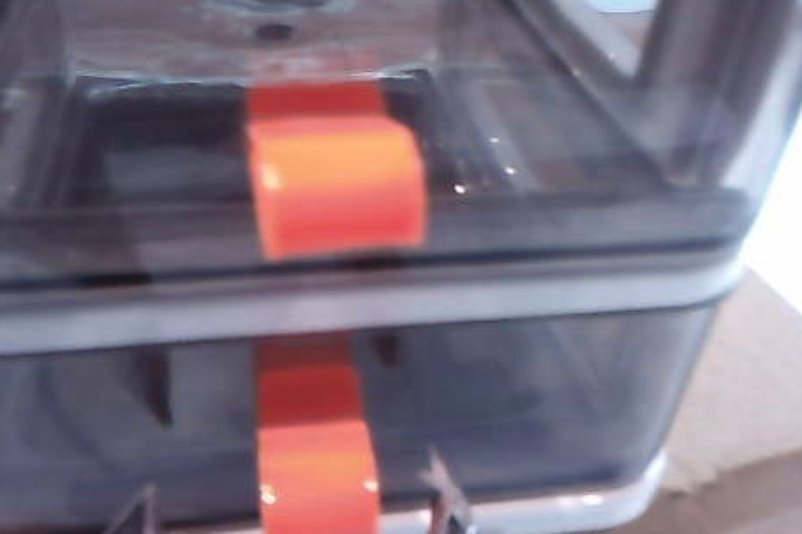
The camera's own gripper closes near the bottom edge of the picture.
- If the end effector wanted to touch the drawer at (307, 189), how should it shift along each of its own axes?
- Right: 0.003 m, up: 0.042 m, forward: 0.006 m
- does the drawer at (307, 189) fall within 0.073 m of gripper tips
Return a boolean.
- True
